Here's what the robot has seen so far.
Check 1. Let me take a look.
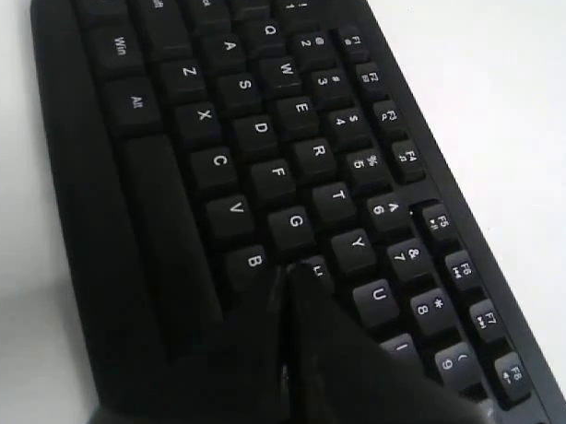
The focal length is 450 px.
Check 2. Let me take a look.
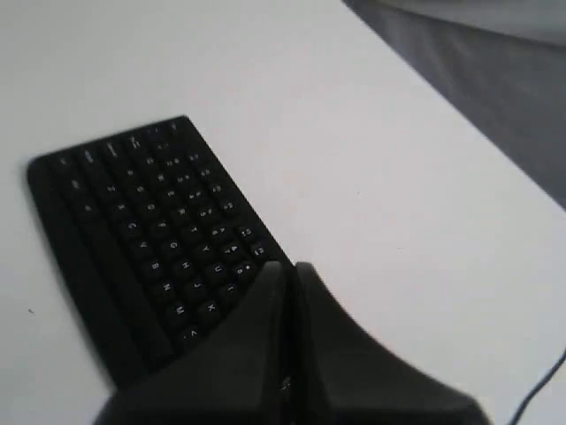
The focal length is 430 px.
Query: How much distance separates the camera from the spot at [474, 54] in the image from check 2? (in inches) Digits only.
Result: 38.3
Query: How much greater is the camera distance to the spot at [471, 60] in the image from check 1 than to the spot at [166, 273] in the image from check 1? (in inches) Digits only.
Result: 4.0
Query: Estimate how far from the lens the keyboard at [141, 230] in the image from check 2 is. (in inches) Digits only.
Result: 13.2
